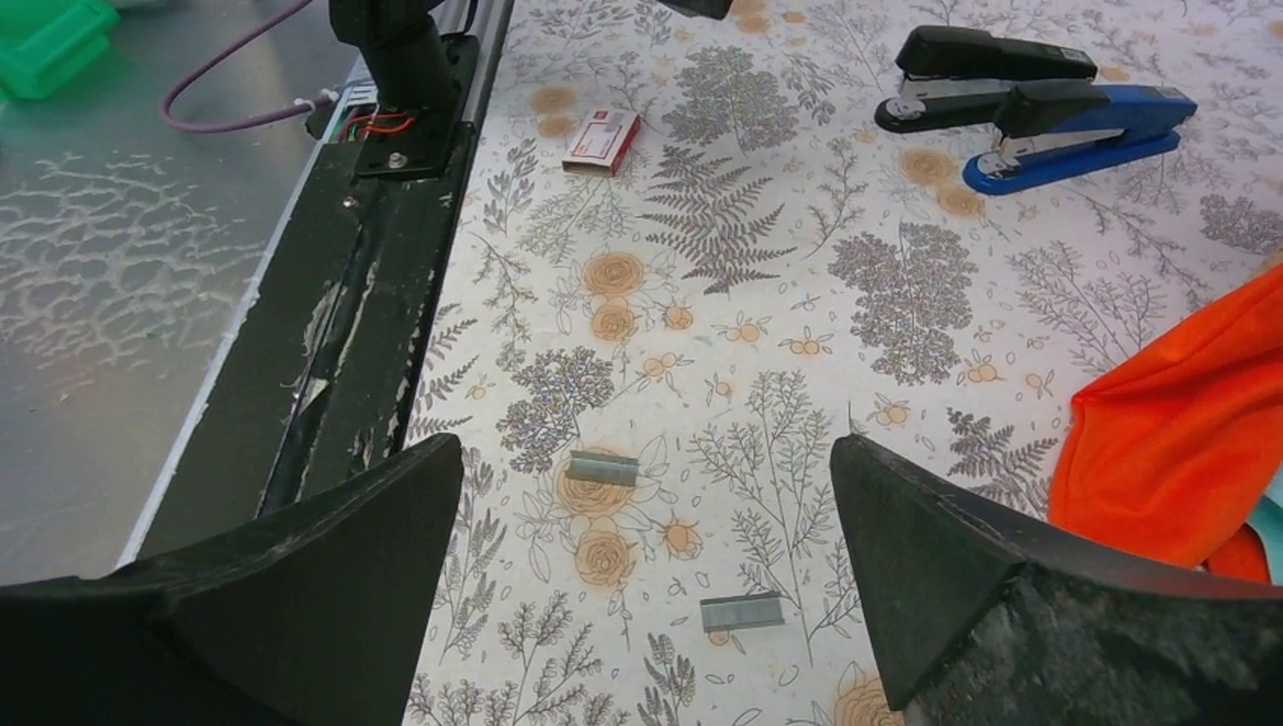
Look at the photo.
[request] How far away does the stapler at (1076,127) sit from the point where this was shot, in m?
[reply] That's 0.412 m.
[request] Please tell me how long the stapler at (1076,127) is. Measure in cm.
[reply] Roughly 13.1 cm.
